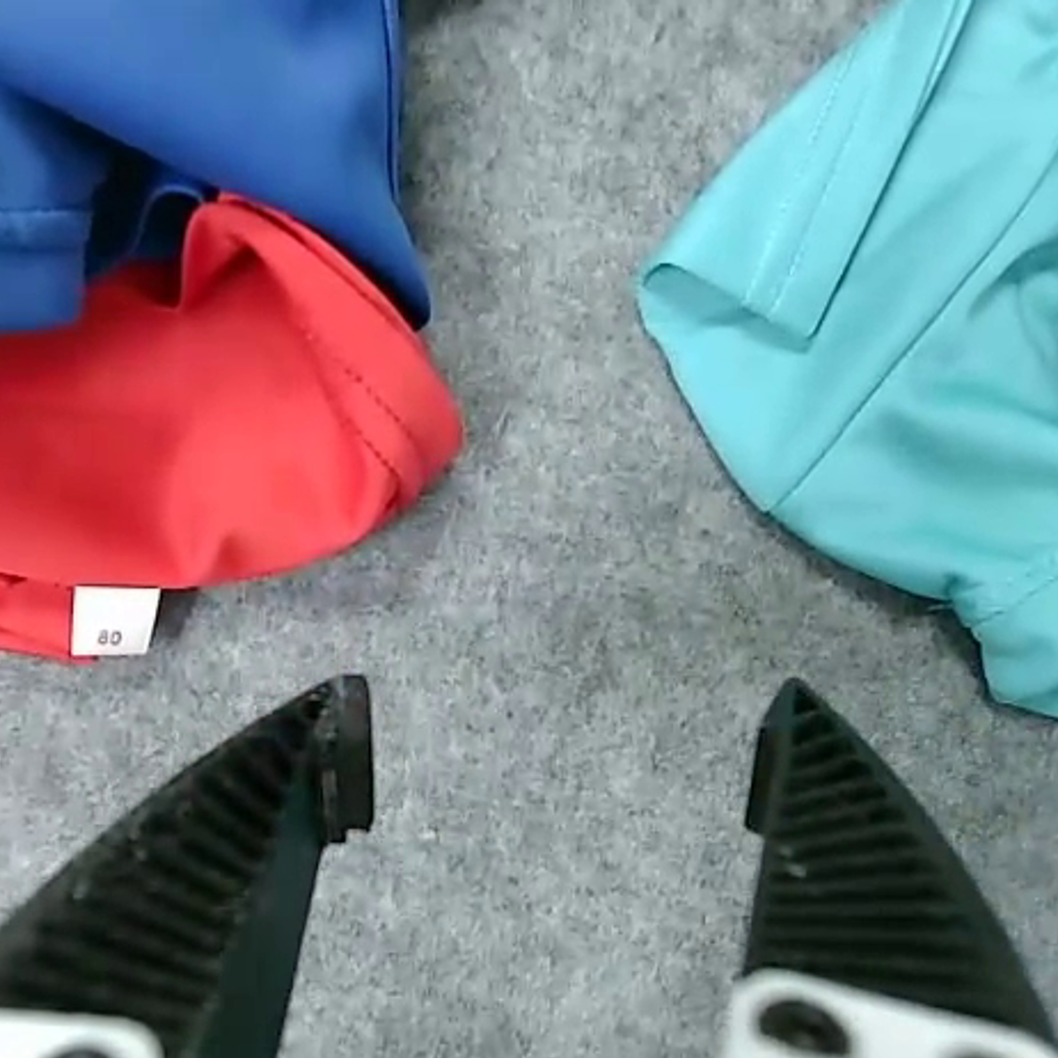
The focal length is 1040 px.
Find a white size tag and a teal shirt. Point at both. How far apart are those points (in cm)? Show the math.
White size tag: pixel (111, 617), depth ≈ 20.1 cm
Teal shirt: pixel (910, 308), depth ≈ 21.5 cm
Offset across the image ≈ 17.2 cm
Depth offset = 21.5 - 20.1 = 1.4 cm
Total distance = sqrt(offset across the image^2 + depth offset^2) = sqrt(17.2^2 + 1.4^2) = 17.3 cm
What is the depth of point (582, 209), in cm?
22.1
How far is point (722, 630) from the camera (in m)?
0.221
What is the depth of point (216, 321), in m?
0.190
